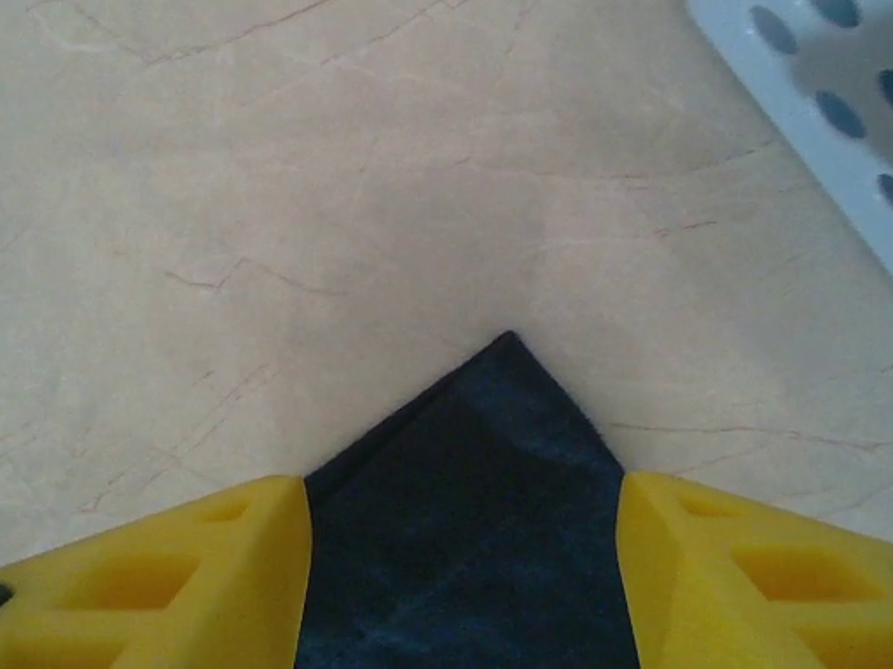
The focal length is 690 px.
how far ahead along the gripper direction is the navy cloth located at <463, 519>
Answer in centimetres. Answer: 1.9
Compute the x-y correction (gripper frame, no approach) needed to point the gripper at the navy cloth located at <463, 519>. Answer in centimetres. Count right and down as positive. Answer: [0.1, 2.2]
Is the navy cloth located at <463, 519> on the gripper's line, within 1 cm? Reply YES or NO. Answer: NO
